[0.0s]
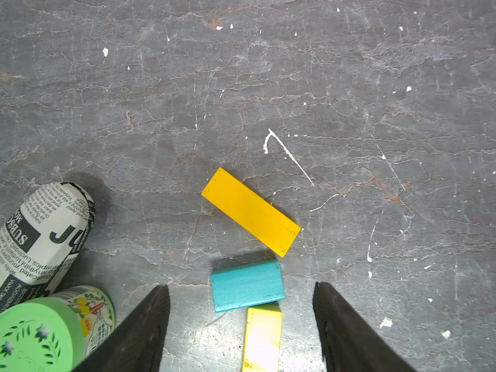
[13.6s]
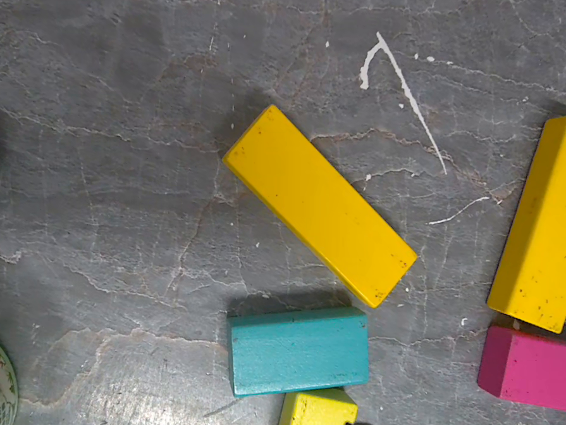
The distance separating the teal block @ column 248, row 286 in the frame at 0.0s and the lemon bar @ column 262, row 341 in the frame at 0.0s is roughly 4.2 cm.
